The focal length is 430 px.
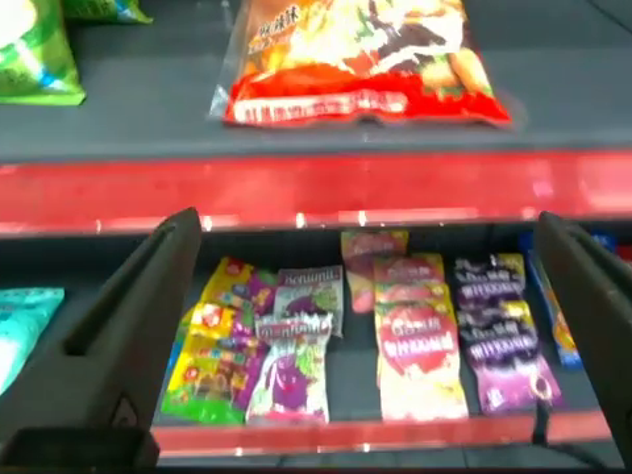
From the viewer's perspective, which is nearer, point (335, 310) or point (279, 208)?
point (279, 208)

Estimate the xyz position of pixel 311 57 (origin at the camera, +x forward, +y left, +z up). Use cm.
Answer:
(26.2, 0.2, 10.6)

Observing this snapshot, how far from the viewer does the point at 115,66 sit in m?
0.347

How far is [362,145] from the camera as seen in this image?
25.3 centimetres

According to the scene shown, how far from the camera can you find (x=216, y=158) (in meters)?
0.256

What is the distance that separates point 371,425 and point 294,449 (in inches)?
4.09

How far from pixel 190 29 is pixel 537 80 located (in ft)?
0.957

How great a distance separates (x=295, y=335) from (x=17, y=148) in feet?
1.318

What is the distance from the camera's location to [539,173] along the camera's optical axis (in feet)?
0.817

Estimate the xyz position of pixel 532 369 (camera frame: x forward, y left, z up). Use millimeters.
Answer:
(562, -289, -177)

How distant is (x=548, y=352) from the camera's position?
1.911 feet

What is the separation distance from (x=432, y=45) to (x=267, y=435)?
48.0 cm

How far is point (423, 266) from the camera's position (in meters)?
0.681

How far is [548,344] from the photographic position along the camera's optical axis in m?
0.588

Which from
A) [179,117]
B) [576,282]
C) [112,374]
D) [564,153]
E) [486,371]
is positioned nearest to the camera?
[112,374]

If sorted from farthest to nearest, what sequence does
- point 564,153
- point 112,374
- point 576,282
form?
point 564,153 > point 576,282 > point 112,374

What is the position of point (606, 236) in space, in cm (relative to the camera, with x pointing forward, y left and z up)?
(70.1, -48.4, 0.1)

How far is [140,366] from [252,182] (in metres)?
0.176

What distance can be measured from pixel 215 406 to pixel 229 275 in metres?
0.204

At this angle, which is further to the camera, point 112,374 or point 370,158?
point 370,158

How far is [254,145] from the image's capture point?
25.7cm

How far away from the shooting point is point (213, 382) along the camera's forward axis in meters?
0.562

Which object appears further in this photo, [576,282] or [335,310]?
[335,310]
